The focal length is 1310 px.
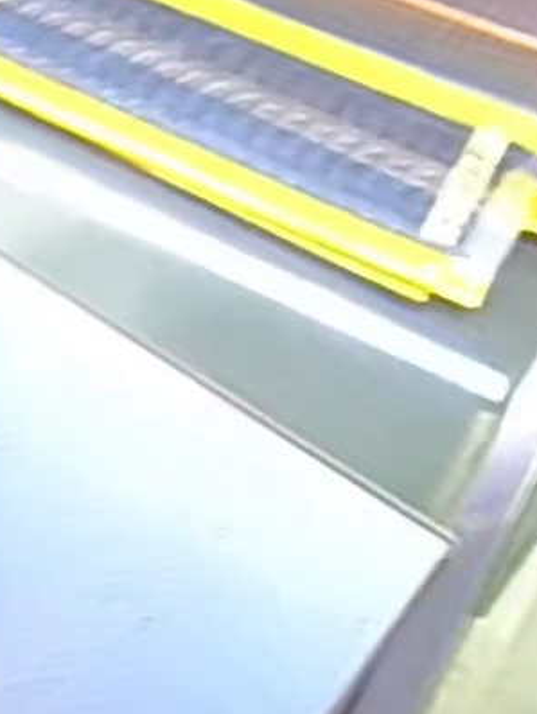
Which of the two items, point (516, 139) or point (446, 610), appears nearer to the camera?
point (446, 610)

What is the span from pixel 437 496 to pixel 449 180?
23.2 centimetres

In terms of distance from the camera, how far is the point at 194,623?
722mm

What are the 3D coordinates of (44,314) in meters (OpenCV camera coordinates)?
(-0.148, -0.028, 0.871)

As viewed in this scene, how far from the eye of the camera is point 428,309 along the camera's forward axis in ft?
2.751

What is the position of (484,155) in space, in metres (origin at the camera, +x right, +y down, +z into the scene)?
(0.148, -0.139, 0.892)

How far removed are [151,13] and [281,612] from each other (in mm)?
470

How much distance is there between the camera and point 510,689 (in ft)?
2.318

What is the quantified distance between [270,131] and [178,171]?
6.9 cm

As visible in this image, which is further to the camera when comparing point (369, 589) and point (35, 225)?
point (35, 225)

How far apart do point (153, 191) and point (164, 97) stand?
0.232 feet

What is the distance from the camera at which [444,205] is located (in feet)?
2.862

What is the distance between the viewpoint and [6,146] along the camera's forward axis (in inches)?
36.97

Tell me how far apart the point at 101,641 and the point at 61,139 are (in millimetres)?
384

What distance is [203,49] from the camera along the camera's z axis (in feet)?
3.098

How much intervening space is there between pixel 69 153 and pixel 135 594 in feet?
1.136

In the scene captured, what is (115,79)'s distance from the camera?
940mm

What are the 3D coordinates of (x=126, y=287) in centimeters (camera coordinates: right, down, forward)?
(-9.8, -4.8, 91.1)

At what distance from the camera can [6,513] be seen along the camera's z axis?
0.759m

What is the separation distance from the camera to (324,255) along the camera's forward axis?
0.866m
